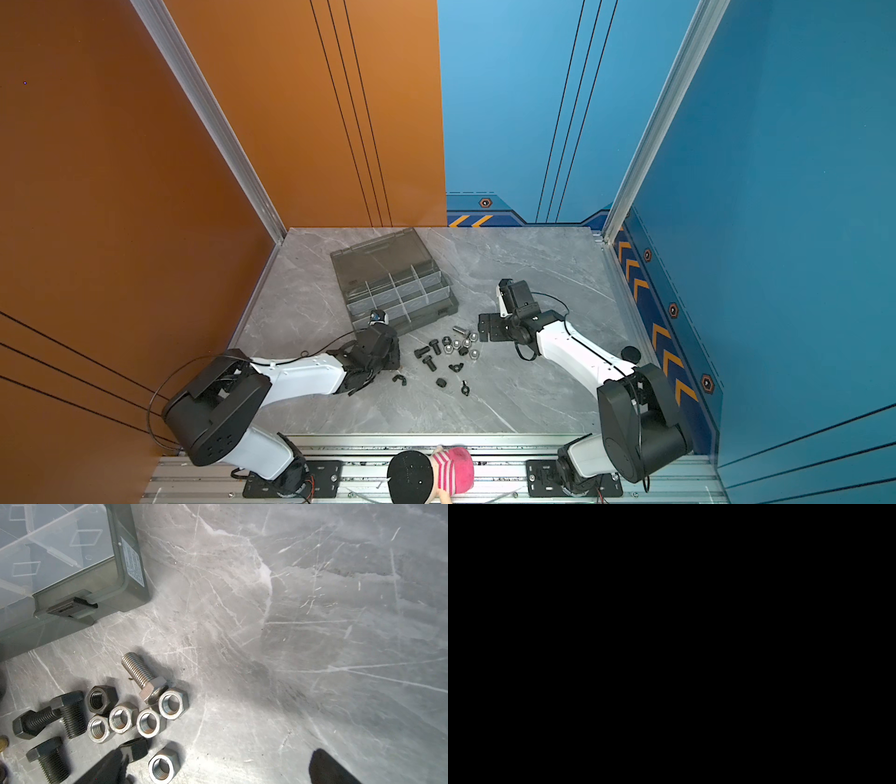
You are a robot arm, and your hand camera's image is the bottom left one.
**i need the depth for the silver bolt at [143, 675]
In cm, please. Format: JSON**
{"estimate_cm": 17.0}

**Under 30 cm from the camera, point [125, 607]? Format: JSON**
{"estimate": true}

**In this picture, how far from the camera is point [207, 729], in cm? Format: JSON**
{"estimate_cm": 17.1}

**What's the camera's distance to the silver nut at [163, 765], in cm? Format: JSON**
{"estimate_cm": 17.1}

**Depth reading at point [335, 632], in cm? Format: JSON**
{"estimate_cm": 16.3}

